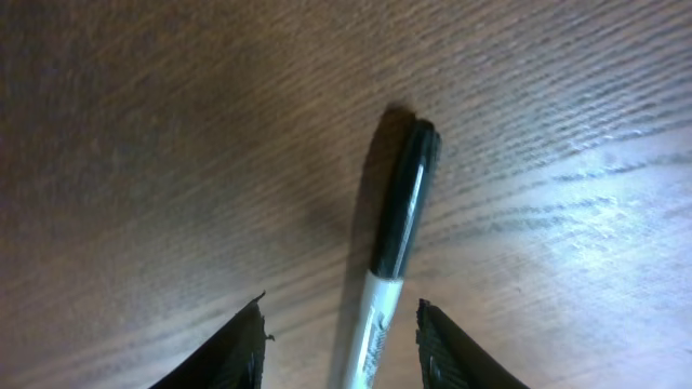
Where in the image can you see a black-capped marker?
[402, 205]
